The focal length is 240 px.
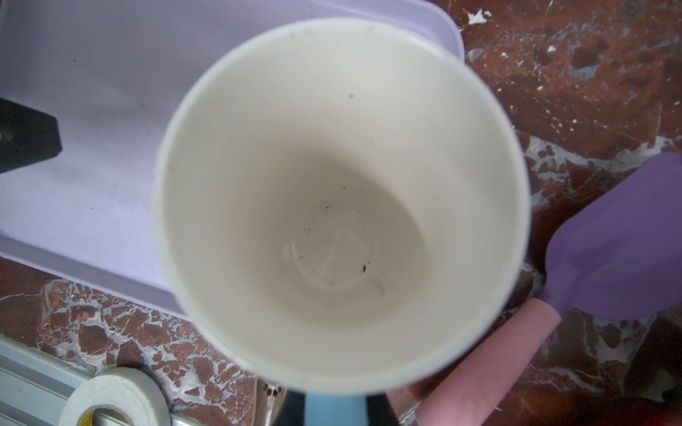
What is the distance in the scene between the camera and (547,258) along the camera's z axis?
0.151 metres

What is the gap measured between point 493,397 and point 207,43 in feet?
0.899

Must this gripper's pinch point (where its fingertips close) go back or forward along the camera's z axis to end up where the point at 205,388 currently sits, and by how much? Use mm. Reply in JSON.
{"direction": "forward", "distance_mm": 75}

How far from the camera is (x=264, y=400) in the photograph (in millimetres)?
163

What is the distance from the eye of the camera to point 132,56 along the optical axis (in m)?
0.170

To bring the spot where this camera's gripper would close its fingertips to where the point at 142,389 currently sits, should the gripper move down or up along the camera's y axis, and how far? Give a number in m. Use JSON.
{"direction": "down", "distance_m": 0.060}

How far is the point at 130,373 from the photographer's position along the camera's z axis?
0.167 m

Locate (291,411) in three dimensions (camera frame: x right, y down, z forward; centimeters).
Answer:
(-1.0, 4.7, 6.2)

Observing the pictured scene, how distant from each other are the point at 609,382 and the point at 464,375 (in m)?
0.101

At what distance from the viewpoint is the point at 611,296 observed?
0.144m

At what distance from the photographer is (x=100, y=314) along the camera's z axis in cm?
17.4

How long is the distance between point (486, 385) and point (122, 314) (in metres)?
0.242

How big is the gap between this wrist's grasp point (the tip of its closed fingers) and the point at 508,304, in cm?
13.5

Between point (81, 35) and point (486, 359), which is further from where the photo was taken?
point (81, 35)

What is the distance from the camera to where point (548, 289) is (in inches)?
5.93

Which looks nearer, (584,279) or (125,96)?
(584,279)

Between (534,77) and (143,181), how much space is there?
0.274 metres

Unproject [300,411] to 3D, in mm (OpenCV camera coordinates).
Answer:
(-8, 47, 62)

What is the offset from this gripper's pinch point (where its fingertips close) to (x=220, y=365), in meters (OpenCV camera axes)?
(-0.077, 0.049, 0.075)

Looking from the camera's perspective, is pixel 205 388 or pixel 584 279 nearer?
pixel 584 279

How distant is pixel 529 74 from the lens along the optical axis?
0.159 meters

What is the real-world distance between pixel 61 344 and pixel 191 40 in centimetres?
22.7

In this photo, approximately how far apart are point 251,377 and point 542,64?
0.914 ft

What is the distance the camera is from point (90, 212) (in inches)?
6.75

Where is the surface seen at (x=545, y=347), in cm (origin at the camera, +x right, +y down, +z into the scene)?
(14.0, 8.1, 15.7)
